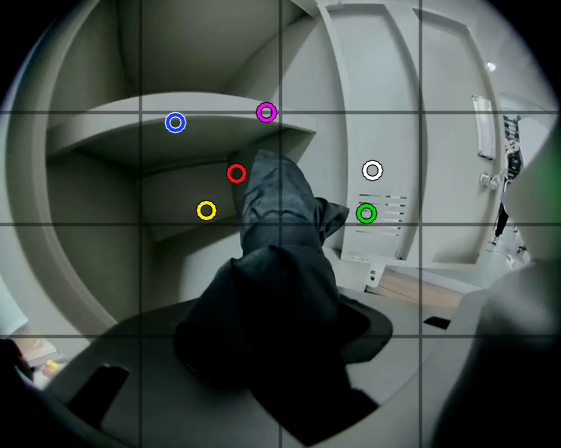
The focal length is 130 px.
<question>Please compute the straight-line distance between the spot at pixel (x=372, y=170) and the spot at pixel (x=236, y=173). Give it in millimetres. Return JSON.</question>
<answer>{"answer_mm": 366}</answer>
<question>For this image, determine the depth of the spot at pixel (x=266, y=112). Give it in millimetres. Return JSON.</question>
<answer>{"answer_mm": 110}</answer>
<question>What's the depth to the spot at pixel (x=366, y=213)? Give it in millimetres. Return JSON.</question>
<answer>{"answer_mm": 164}</answer>
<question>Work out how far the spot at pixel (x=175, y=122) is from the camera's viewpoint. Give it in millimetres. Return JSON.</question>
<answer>{"answer_mm": 74}</answer>
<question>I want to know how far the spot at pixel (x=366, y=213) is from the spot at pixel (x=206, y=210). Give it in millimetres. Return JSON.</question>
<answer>{"answer_mm": 441}</answer>
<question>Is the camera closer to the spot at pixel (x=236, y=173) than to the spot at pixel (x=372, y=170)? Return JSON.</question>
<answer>{"answer": false}</answer>
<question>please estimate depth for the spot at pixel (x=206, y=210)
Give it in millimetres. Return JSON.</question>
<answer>{"answer_mm": 405}</answer>
